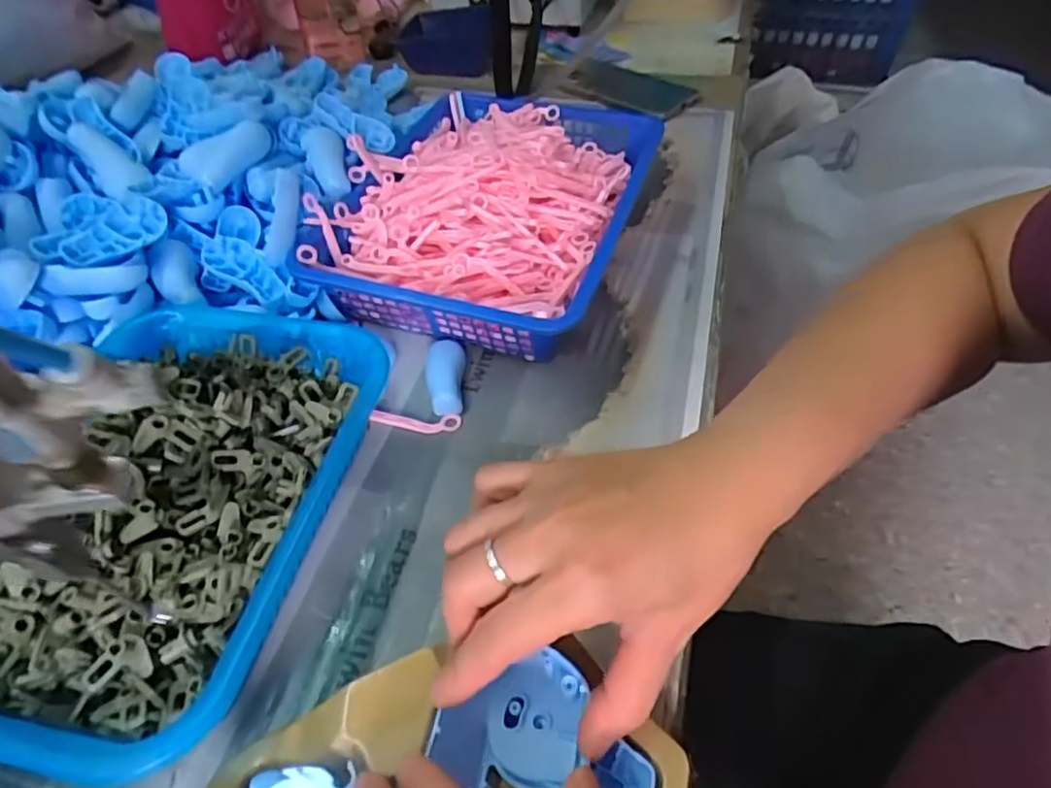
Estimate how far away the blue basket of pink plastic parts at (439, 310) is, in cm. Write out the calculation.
Edge pixels: (298, 227), (595, 295)
Real size ≈ 24.6 cm
Apparent size = √((595 − 298)² + (295 − 227)²) = 305 px
Focal length ≈ 650 px
Depth = focal length × real size / apparent size = 650 × 24.6 / 305 = 52.4 cm
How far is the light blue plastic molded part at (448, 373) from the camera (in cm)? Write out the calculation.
Edge pixels: (445, 339), (445, 416)
Real size ≈ 5.3 cm
Apparent size = 416 − 339 = 77 px
Depth = focal length × real size / apparent size = 650 × 5.3 / 77 = 44.7 cm
